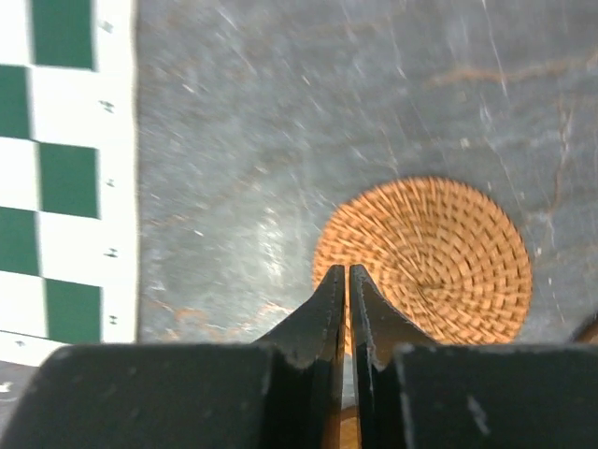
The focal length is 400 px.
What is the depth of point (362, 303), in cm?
10.2
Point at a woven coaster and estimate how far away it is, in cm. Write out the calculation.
Position in the image: (423, 229)
Endpoints: (336, 210), (530, 298)
Apparent size = √((530 − 336)² + (298 − 210)²) = 213 px
True size ≈ 9.6 cm
Depth = focal length × true size / apparent size = 400 × 9.6 / 213 = 18.0 cm
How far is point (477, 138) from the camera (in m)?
0.18
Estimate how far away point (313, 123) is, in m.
0.18
